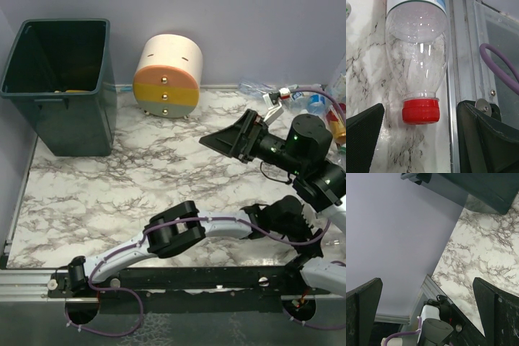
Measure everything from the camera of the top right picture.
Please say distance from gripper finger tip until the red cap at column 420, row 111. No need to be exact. 2 cm
